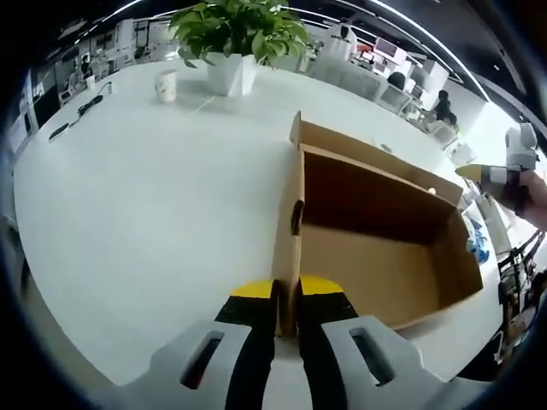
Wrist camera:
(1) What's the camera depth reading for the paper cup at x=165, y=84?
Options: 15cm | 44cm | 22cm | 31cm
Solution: 31cm
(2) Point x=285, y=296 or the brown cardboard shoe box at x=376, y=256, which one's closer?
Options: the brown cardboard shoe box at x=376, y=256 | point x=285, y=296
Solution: point x=285, y=296
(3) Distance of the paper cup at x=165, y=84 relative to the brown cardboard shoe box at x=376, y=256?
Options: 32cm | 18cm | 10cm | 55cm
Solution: 55cm
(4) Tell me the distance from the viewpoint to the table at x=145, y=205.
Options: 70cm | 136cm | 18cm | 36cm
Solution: 18cm
